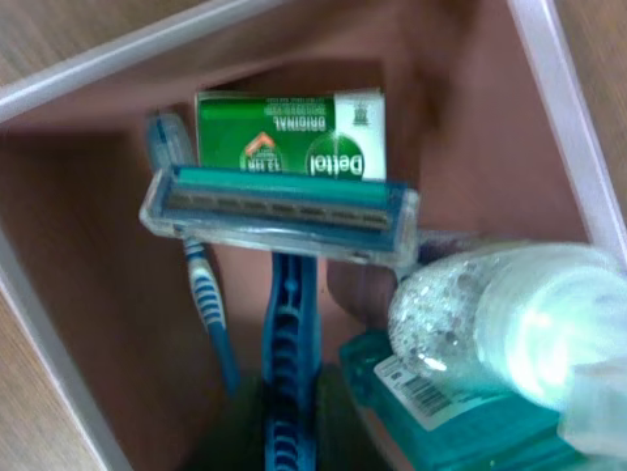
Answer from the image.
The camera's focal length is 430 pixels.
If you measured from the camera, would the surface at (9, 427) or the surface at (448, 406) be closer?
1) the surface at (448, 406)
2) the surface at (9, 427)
1
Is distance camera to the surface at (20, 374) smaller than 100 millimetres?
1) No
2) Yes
1
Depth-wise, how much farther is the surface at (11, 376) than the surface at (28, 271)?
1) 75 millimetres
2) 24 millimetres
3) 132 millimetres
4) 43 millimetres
1
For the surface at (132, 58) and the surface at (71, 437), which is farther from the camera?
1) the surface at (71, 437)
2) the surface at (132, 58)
1
